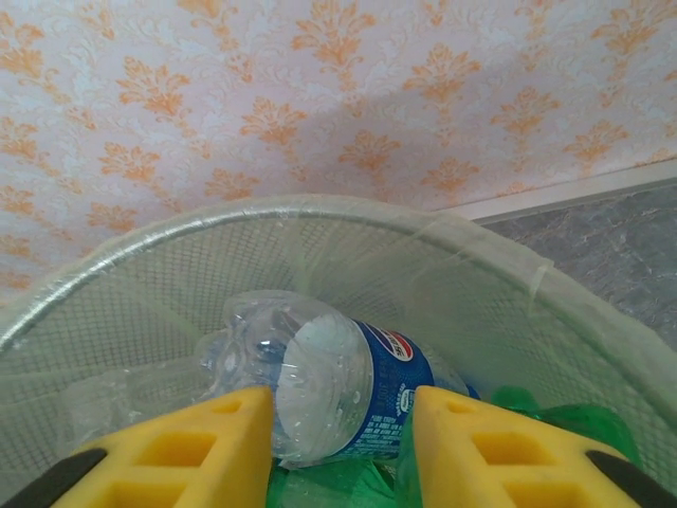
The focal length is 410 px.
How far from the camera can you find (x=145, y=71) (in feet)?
0.987

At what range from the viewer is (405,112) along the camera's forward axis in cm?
35.5

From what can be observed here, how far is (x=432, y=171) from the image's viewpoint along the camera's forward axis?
1.387 feet

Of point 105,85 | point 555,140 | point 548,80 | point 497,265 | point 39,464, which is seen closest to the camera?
point 497,265

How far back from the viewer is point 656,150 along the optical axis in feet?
1.373

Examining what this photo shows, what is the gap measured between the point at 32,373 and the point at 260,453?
13.2cm

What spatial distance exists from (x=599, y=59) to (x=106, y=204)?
0.471 m

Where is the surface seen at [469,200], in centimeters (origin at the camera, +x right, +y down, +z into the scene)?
(14.2, -5.6, 46.3)

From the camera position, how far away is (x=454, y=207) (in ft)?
1.521

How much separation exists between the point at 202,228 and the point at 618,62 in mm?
352

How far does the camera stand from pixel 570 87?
0.344 metres

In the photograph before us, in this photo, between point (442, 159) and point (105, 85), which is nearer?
point (105, 85)

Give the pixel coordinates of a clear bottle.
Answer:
[381,370]

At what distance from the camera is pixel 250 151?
380 millimetres

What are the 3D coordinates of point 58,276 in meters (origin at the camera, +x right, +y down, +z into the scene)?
(-0.108, 0.010, 0.156)

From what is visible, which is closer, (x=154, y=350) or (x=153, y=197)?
(x=154, y=350)

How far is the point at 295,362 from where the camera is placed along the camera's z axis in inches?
5.26

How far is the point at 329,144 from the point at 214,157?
107 mm
